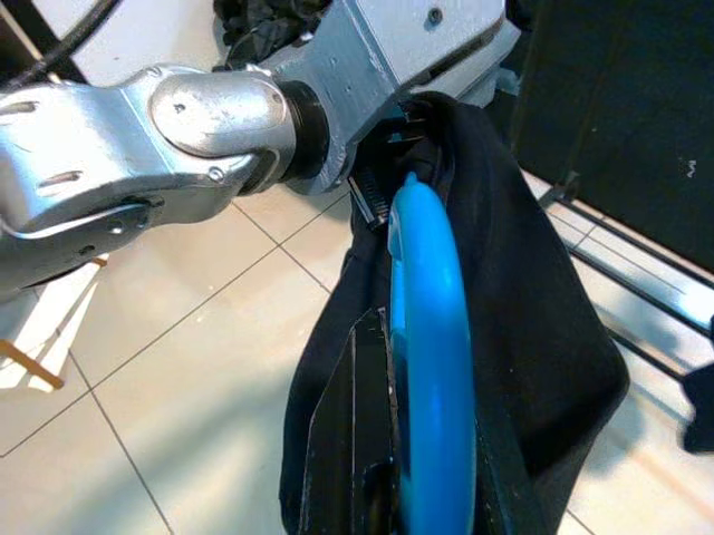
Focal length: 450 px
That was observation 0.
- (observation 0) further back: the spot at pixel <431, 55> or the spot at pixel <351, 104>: spot at pixel <351, 104>
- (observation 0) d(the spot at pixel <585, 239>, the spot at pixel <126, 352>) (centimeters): 109.6
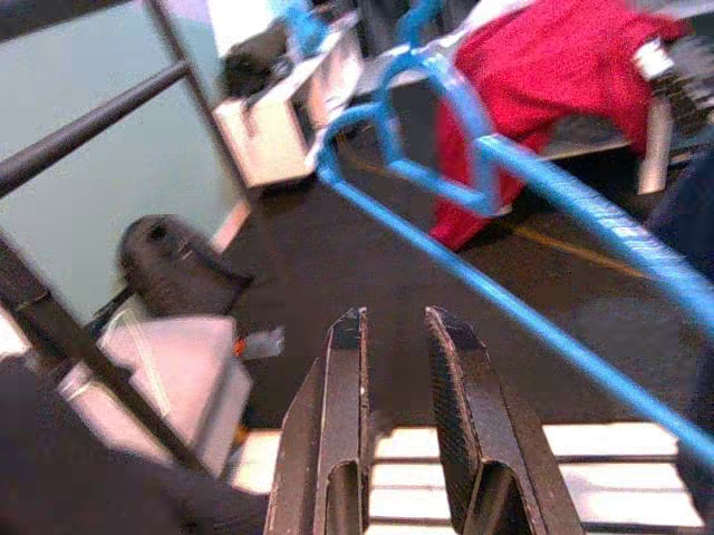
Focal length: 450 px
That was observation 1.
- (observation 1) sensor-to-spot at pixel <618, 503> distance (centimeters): 80.8
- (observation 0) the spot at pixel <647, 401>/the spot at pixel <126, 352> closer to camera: spot at pixel <647, 401>
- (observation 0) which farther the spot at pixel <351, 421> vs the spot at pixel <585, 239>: spot at pixel <585, 239>
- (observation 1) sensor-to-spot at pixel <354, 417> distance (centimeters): 7.1
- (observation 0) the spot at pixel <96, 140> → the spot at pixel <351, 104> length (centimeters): 9.2
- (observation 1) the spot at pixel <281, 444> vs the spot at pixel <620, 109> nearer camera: spot at pixel <281, 444>
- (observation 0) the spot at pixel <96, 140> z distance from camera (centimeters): 15.0
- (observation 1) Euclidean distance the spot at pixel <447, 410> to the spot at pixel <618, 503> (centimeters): 94.9
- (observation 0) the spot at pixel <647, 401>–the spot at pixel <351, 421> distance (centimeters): 99.3
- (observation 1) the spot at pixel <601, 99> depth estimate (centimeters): 113.0
